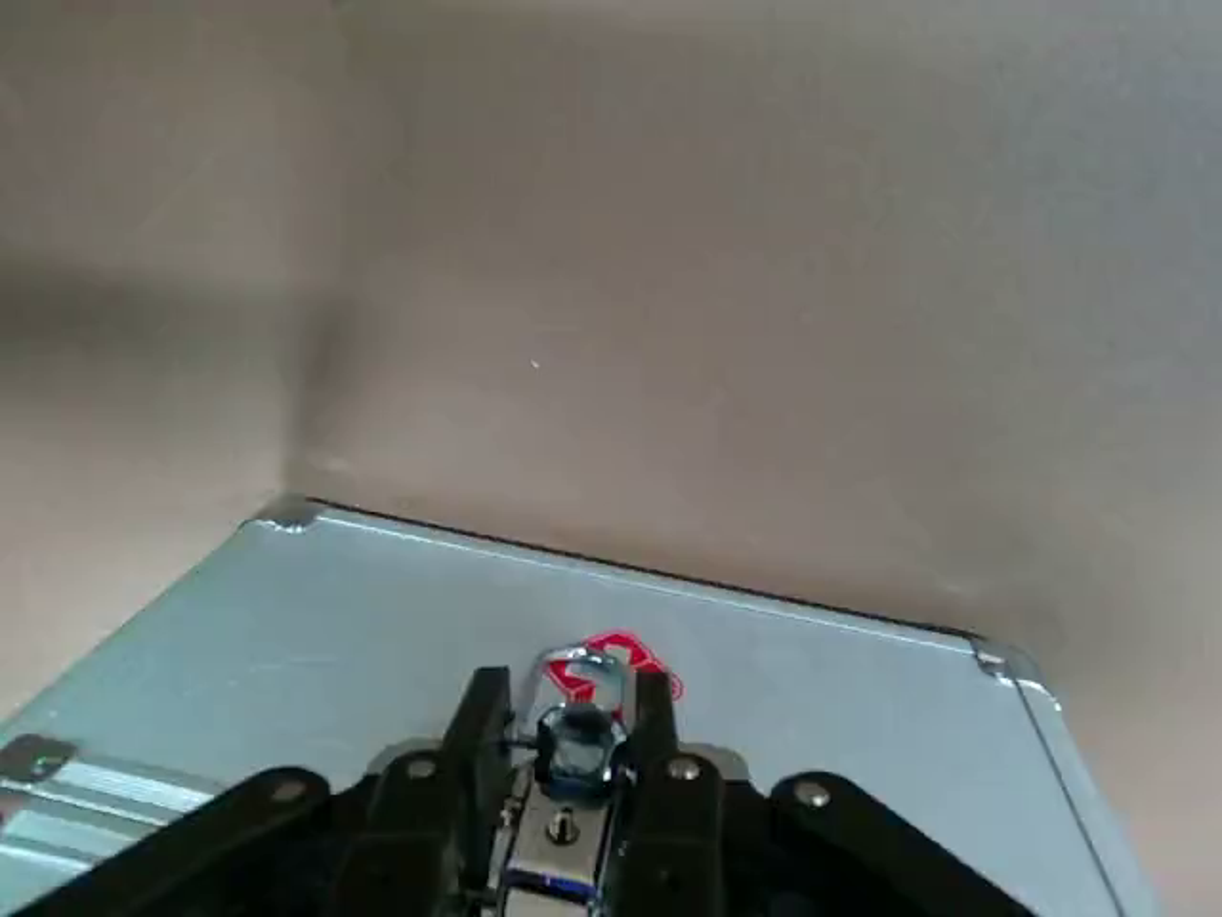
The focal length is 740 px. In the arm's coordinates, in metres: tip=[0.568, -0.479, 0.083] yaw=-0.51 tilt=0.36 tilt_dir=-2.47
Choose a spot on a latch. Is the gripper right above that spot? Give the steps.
Latch: pixel (575, 740)
Going straight down, the gripper lands at: (575, 709)
Offset right in the picture ≈ 0.004 m
Offset up in the picture ≈ 0.011 m, after correcting for the viewing angle (in raw pixels, the point is below the landing spot)
Picture right, in the arm's axes = (cos(yaw), sin(yaw)) = (cos(-0.51), sin(-0.51)) = (0.873, -0.488)
Picture up, in the arm's axes = (-sin(yaw), cos(yaw)) = (0.488, 0.873)
Move = offset right × picture right + offset up × picture up = 0.004 × (0.873, -0.488) + 0.011 × (0.488, 0.873) = (0.009, 0.008) m
New position = tip + move = (0.568, -0.479) + (0.009, 0.008) = (0.577, -0.471) m
Distance to move = √(0.009² + 0.008²) = 0.012 m
Lined up (within 0.02 m)? 0.012 < 0.02, so yes
